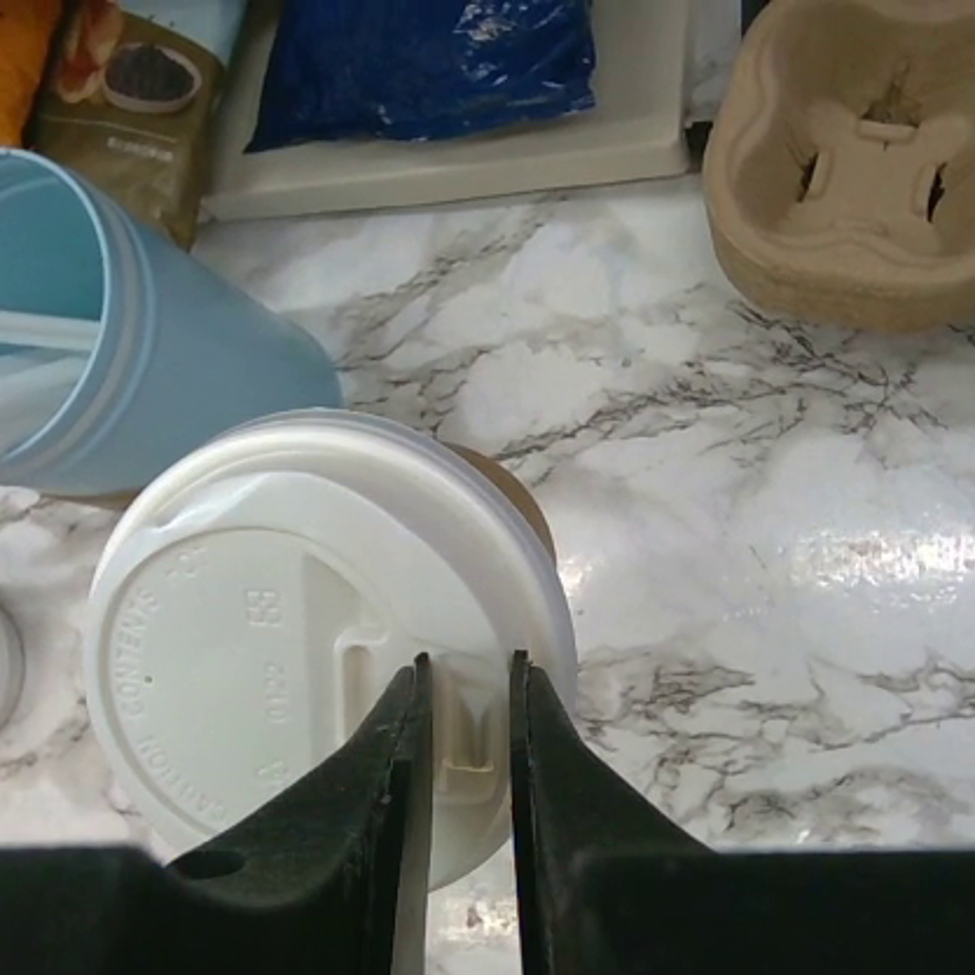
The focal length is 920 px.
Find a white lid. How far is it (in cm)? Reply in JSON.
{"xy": [323, 548], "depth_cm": 14.4}
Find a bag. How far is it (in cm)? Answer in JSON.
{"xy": [358, 68], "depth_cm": 36.5}
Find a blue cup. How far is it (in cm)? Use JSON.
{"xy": [5, 227], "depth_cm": 32.9}
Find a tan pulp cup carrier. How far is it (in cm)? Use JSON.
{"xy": [920, 162], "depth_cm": 32.6}
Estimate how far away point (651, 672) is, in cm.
37.7
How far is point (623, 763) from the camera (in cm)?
37.7
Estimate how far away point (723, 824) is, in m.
0.36
